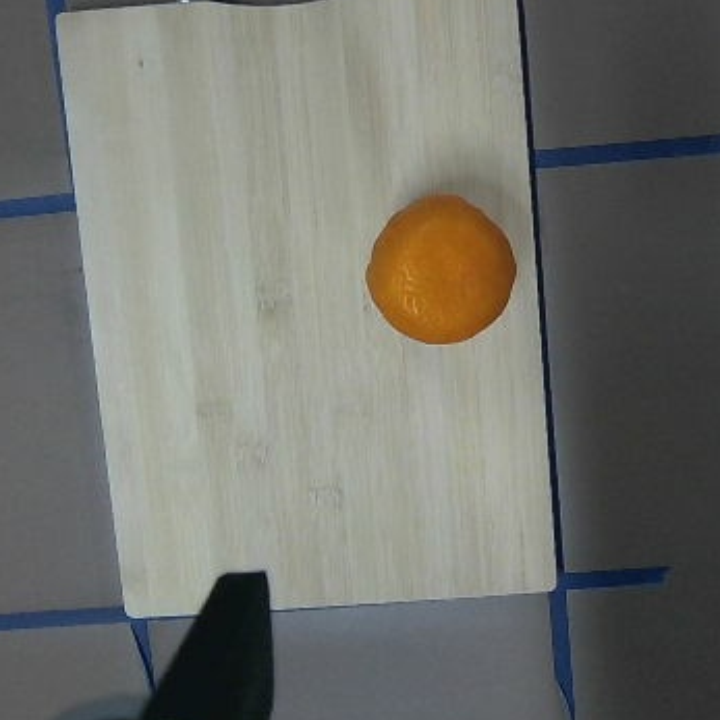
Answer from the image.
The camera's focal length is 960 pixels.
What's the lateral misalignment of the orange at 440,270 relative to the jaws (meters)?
Left by 0.033 m

